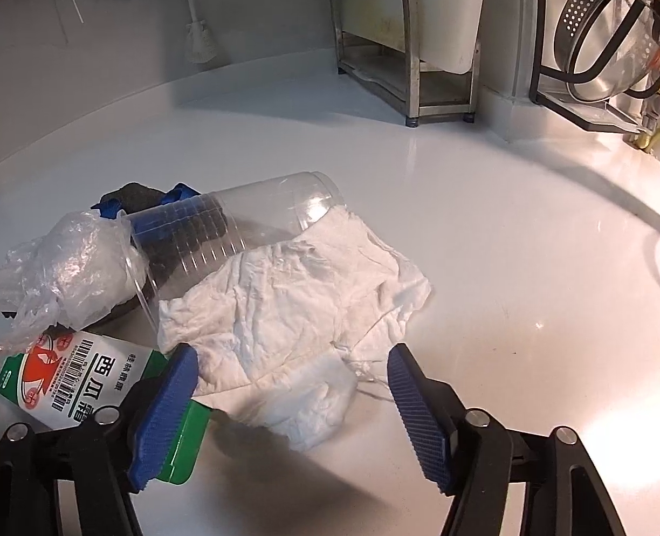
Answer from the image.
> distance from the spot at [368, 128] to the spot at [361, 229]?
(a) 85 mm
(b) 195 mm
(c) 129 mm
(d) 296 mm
b
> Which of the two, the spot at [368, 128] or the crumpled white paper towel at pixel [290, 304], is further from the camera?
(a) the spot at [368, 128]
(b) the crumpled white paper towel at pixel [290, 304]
a
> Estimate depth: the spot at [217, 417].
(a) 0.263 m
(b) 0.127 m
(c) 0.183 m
b
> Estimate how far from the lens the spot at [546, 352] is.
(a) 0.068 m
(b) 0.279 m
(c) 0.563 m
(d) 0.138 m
d
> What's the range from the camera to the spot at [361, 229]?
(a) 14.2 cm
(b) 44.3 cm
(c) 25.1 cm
a
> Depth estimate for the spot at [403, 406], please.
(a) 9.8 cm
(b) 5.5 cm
a
